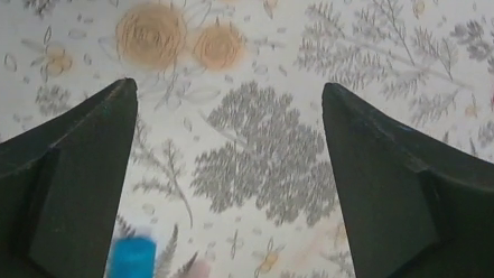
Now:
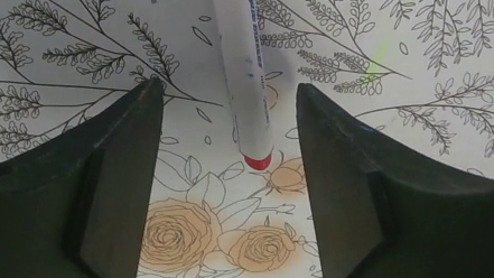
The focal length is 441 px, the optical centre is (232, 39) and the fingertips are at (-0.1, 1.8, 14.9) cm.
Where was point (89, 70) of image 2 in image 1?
out of view
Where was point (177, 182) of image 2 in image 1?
out of view
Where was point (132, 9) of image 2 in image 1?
out of view
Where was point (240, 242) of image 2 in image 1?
[201, 41]
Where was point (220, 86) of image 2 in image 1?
out of view
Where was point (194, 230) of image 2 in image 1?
[167, 31]
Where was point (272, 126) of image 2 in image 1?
out of view
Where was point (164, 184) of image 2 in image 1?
out of view
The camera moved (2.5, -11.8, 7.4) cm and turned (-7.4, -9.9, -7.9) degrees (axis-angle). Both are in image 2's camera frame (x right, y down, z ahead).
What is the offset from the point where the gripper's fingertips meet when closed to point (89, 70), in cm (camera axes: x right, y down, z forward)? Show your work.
Same point in image 1: out of view, so can't triangulate
Estimated depth ~ 14.7 cm
Right of the camera = (x - centre x) * depth / focal length = (89 - 232) * 14.7 / 441 = -4.8 cm
Down from the camera = (y - centre y) * depth / focal length = (70 - 39) * 14.7 / 441 = 1.0 cm
From the fingertips = (right, down, depth) - fingertips = (-4.8, 1.0, 14.7) - (-0.1, 1.8, 14.9) = (-4.7, -0.8, -0.2) cm
Is that point where the fingertips would close? maybe
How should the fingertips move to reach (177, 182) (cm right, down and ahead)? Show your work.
Same point in image 1: out of view, so can't triangulate
Estimated depth ~ 16.8 cm
Right of the camera = (x - centre x) * depth / focal length = (177 - 232) * 16.8 / 441 = -2.1 cm
Down from the camera = (y - centre y) * depth / focal length = (182 - 39) * 16.8 / 441 = 5.4 cm
From the fingertips = (right, down, depth) - fingertips = (-2.1, 5.4, 16.8) - (-0.1, 1.8, 14.9) = (-2.0, 3.6, 1.9) cm
Is that point where the fingertips would close? no
